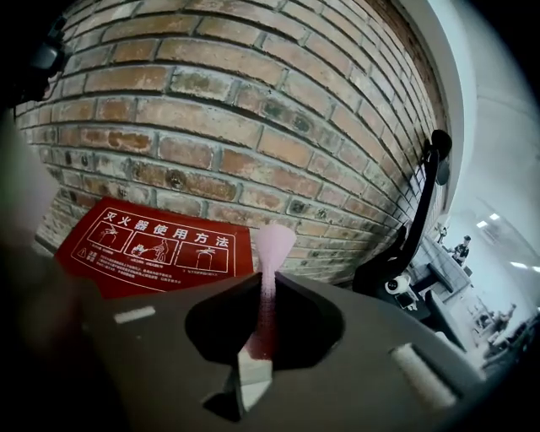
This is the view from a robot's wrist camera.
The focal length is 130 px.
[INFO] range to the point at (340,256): 0.57 m.
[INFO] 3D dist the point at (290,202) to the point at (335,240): 0.29 m.
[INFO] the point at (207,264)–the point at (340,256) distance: 0.61 m.
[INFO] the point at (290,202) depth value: 0.32 m.
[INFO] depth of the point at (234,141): 0.21 m.
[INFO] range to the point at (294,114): 0.21 m.
